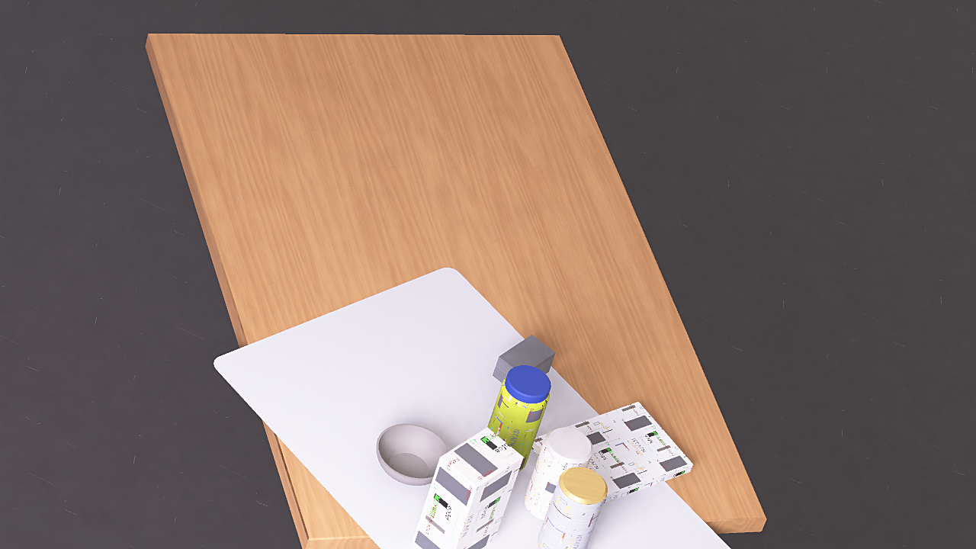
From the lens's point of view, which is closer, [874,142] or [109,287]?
[109,287]

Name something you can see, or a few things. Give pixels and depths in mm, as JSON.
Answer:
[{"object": "block", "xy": [524, 356], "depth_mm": 5115}, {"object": "can", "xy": [573, 510], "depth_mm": 4828}]

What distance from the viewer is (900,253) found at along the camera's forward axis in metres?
6.98

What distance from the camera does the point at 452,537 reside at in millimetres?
4802

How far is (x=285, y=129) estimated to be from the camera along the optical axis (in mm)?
5404

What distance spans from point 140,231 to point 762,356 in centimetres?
113.8

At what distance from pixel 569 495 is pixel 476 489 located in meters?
0.15

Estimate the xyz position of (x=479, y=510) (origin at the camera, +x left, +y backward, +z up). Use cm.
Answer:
(1.1, -478.6, -30.5)

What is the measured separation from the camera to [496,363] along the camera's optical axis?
5111mm

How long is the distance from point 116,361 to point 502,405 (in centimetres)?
150.5

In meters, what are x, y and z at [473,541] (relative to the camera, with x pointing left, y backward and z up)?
(0.018, -4.841, -0.349)

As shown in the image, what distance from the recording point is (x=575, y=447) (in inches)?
192.25

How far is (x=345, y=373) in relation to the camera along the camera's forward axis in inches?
199.24

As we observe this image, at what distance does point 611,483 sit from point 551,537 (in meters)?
0.17

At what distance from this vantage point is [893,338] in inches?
267.69

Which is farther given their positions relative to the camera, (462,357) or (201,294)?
(201,294)

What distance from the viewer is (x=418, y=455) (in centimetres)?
497.2

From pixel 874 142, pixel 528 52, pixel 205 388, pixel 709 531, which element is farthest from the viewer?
pixel 874 142
